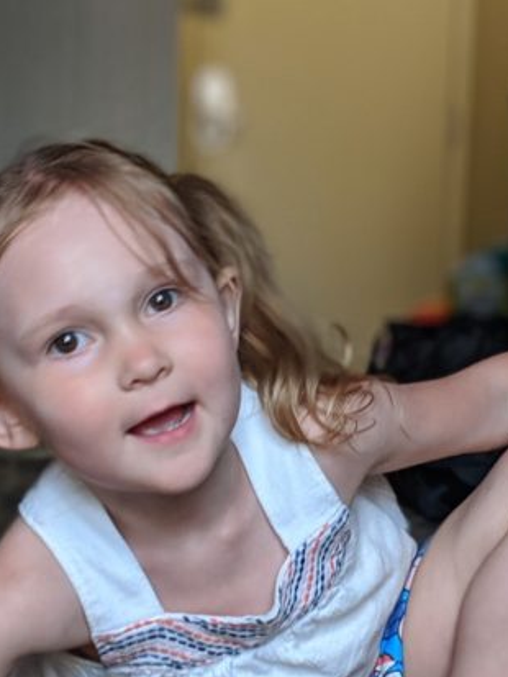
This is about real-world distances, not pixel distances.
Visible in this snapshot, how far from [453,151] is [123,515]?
4.41 m

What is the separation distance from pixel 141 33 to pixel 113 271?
2929 mm

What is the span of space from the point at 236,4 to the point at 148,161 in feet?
14.0

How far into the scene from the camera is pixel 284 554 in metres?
1.02

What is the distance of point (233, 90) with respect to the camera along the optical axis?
5.25 m

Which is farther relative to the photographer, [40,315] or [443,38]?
[443,38]

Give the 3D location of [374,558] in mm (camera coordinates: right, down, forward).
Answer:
(81, 147, 1079)

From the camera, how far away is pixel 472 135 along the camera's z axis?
16.6 feet

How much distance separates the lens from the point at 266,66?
524cm

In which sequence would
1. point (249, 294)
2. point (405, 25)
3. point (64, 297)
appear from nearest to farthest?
point (64, 297) < point (249, 294) < point (405, 25)

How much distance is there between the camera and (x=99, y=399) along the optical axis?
882 mm

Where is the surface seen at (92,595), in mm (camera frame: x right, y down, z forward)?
(-97, 155, 962)

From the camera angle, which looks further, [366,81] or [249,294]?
[366,81]

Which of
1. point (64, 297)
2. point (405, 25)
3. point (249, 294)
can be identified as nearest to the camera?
point (64, 297)

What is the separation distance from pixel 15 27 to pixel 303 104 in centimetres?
167

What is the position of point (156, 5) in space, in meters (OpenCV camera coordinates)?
(-0.22, -0.75, 3.75)

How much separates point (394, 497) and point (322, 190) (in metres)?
4.18

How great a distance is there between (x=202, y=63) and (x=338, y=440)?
4329 millimetres

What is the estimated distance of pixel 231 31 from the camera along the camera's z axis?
5.23m

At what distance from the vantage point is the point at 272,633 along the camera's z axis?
101 cm

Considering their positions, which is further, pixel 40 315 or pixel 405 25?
pixel 405 25

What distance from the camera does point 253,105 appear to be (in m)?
5.25

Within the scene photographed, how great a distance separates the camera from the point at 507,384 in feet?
3.55
